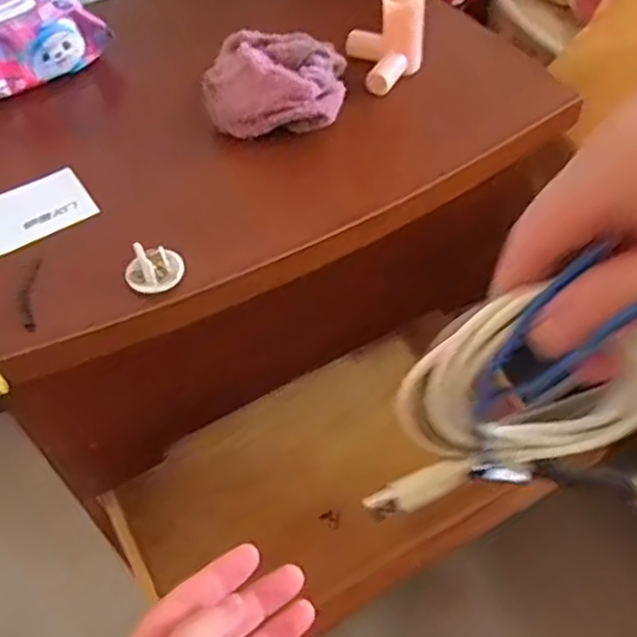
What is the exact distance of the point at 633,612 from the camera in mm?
749

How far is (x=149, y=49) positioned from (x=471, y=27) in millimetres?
282

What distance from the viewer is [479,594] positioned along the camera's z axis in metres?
0.800

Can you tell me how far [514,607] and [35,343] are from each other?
0.638m

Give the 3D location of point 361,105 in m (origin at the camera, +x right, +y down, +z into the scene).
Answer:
(0.032, -0.156, 0.510)

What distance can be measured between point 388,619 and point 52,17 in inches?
27.18

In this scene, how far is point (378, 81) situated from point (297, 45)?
2.66 inches

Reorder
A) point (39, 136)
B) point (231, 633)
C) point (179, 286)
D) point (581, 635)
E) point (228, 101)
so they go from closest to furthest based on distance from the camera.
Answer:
point (231, 633) < point (179, 286) < point (228, 101) < point (39, 136) < point (581, 635)

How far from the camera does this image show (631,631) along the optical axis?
74.8 cm

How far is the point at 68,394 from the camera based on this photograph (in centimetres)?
48.0

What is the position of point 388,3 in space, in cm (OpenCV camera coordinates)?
(4.9, -22.3, 49.3)

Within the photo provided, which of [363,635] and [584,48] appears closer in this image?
[584,48]

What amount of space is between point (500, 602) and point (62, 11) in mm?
734

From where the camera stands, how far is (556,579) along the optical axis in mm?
785

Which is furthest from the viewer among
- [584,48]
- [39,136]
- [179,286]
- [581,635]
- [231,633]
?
[581,635]

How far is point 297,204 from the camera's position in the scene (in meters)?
0.454

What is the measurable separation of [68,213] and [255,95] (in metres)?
0.145

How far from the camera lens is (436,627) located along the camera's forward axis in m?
0.795

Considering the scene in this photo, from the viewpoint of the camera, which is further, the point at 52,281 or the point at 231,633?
the point at 52,281

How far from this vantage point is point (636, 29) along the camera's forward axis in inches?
21.64

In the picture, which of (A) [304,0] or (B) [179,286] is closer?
(B) [179,286]

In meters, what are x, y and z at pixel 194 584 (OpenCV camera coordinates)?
(-0.057, 0.122, 0.322)

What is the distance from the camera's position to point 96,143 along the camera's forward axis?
0.520m
